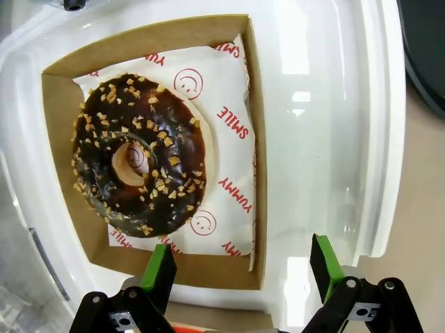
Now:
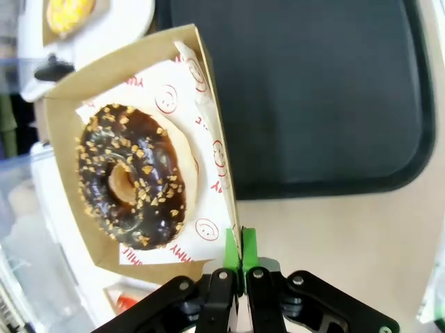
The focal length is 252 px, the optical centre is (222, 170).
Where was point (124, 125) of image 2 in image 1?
moved
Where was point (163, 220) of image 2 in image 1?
moved
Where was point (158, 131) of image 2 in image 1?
moved
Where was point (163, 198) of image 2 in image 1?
moved
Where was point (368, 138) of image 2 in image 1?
out of view
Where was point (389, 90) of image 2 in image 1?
out of view
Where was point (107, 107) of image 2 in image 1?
moved
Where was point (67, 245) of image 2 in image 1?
[45, 233]
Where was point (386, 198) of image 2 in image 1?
out of view
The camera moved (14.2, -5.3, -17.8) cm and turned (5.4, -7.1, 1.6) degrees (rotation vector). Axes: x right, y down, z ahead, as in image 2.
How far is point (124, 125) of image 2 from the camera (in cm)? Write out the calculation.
In image 1: it moved, so can't triangulate
Depth by eye ≈ 12.2 cm
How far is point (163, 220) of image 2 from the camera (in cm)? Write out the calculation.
In image 1: it moved, so can't triangulate
Depth by eye ≈ 12.9 cm
